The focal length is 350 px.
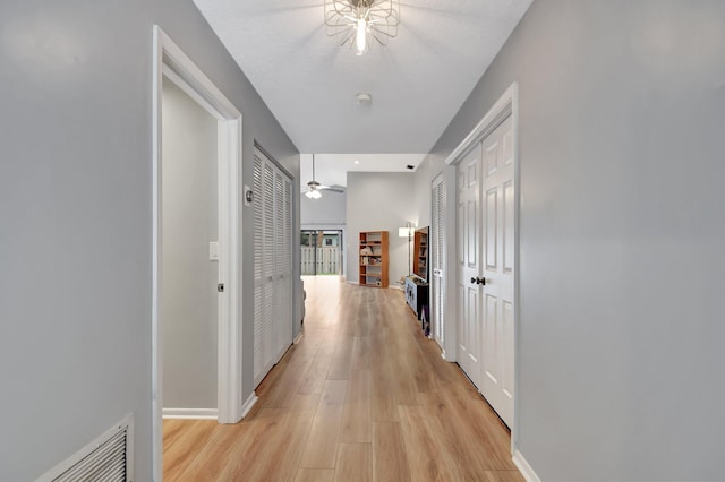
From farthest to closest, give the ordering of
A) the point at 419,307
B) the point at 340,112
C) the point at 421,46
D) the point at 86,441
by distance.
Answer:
the point at 419,307, the point at 340,112, the point at 421,46, the point at 86,441

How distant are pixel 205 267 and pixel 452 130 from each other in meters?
2.61

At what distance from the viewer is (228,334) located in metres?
2.37

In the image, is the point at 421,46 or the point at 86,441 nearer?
the point at 86,441

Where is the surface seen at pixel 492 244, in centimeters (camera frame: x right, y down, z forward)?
(97, 3, 260)

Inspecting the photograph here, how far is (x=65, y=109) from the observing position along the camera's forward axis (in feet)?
3.30

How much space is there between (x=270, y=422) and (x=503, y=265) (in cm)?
194

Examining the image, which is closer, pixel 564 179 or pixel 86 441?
pixel 86 441

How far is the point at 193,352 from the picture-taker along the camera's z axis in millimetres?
2436

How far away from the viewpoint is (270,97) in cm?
296

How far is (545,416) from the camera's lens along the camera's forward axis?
1660mm

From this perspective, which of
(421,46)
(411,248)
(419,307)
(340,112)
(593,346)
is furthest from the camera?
(411,248)

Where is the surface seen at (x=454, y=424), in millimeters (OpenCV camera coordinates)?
(632, 1261, 2371)

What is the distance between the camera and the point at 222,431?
2.28 meters

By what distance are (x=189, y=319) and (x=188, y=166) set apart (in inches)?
42.6

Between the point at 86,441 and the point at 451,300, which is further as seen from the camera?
the point at 451,300

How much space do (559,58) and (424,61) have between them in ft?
3.37

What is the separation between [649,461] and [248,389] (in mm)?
2389

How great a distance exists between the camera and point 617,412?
1168 millimetres

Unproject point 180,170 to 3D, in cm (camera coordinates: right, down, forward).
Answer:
(-130, -50, 247)

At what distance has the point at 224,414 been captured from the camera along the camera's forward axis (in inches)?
93.6

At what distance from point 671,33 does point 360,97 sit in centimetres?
222

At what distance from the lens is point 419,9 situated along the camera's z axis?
1841 millimetres
